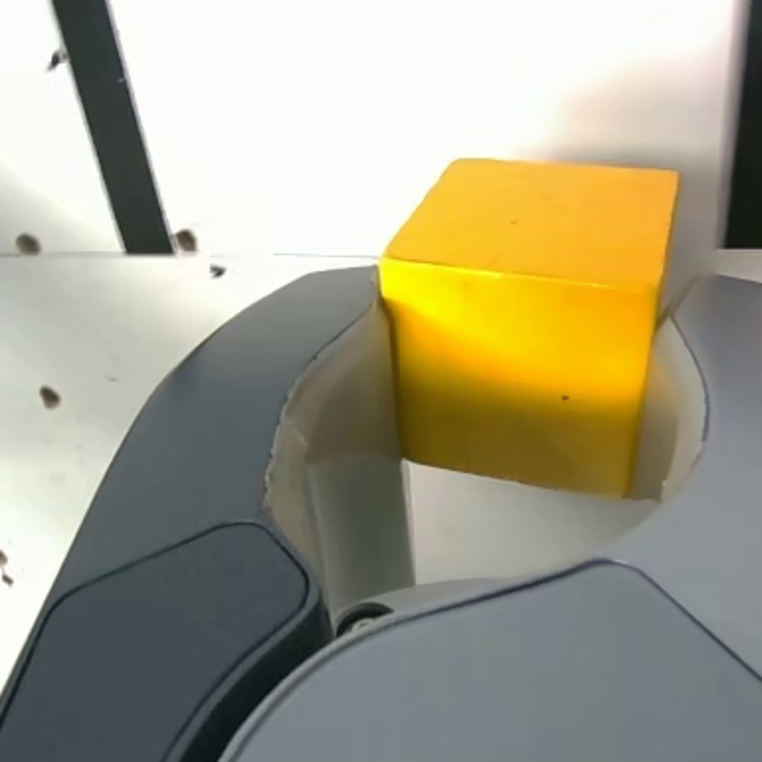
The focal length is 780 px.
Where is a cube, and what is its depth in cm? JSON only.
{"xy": [531, 319], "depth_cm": 10.6}
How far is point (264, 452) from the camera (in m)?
0.08
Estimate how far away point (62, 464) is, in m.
0.33
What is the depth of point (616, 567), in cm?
6.4
